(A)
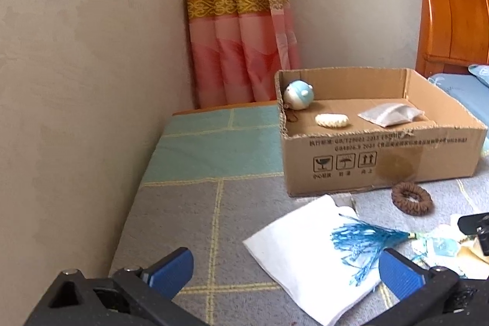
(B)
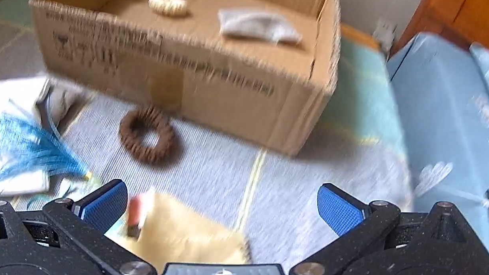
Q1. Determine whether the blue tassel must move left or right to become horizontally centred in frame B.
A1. Right

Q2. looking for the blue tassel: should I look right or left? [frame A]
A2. Right

